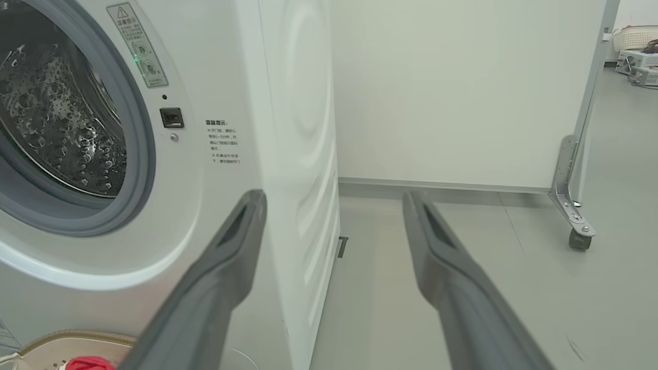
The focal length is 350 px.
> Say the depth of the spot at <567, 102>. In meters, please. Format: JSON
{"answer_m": 0.811}
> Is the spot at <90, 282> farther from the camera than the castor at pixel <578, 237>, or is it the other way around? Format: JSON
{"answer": "castor at pixel <578, 237>"}
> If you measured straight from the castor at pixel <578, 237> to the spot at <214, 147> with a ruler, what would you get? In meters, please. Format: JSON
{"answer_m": 0.814}
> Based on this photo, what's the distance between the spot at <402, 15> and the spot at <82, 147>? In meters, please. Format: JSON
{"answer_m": 0.695}
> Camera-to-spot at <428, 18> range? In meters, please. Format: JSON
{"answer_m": 0.786}
